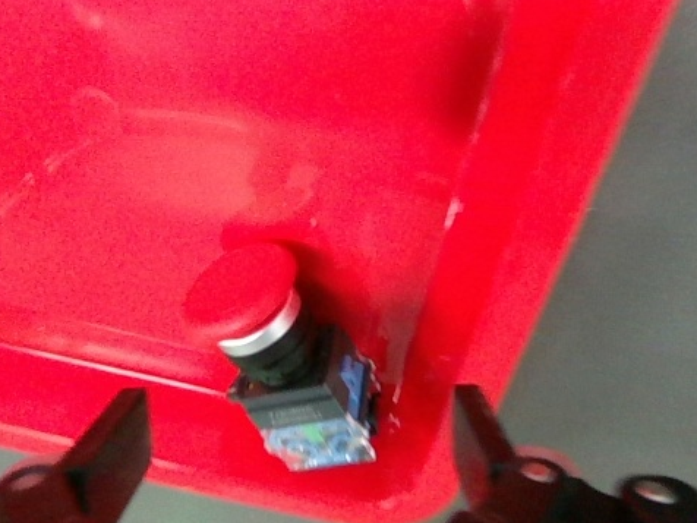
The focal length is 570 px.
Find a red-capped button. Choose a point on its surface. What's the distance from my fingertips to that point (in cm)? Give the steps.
Where the fingertips would meet: at (302, 427), depth ≈ 16.4 cm
Red-capped button: at (237, 295), depth ≈ 16.7 cm
Ahead = object depth - fingertip depth = 16.7 - 16.4 = 0.3 cm
Right of the fingertips ≈ -1.9 cm
Down from the fingertips ≈ -3.8 cm
Total distance = sqrt(ahead^2 + right^2 + down^2) = sqrt(0.3^2 + (-1.9)^2 + (-3.8)^2) = 4.3 cm
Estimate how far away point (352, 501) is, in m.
0.204
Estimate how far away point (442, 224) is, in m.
0.168
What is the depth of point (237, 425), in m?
0.218
